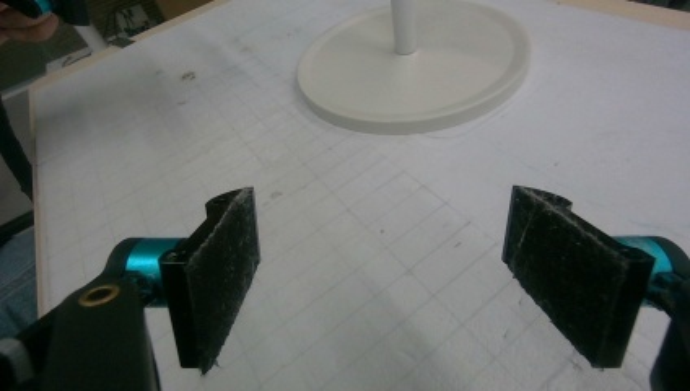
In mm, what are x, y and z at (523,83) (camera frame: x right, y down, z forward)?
(141, -88, 278)

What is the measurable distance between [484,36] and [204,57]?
315 mm

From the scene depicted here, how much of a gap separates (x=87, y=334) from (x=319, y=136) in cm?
24.3

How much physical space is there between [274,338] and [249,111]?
21.5 centimetres

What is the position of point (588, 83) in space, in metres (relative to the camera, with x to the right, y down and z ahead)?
(0.184, -0.084, 0.265)

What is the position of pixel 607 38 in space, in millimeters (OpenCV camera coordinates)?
(222, -133, 297)

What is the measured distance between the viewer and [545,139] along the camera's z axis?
0.237 metres

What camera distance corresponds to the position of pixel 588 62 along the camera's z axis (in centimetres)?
28.1

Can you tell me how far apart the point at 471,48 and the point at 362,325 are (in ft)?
0.823

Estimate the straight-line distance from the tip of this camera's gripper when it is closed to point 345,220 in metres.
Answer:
0.113

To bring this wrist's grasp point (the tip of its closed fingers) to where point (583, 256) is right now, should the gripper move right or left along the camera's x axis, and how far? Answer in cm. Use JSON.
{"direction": "right", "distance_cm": 4.1}

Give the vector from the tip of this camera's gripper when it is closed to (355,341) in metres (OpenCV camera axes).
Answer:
(-0.004, 0.066, 0.063)

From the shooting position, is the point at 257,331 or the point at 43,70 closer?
the point at 257,331

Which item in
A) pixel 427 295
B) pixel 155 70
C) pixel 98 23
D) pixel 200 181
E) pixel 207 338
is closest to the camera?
pixel 207 338

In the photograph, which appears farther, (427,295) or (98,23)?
(98,23)

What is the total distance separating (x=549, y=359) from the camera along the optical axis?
154mm

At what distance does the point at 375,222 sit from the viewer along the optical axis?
0.220 meters

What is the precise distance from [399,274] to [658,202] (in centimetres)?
14.7

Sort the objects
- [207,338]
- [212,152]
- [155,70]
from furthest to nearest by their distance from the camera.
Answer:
1. [155,70]
2. [212,152]
3. [207,338]

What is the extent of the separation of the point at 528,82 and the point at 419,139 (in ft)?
0.344

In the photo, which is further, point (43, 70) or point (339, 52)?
point (43, 70)

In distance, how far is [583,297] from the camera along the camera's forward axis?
0.073m

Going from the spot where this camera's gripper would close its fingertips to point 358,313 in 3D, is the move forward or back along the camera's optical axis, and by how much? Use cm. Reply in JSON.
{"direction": "forward", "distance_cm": 7.2}

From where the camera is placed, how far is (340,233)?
0.219 m

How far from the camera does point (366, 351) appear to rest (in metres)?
0.171

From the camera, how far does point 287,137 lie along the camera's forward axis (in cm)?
29.0

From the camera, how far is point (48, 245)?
264mm
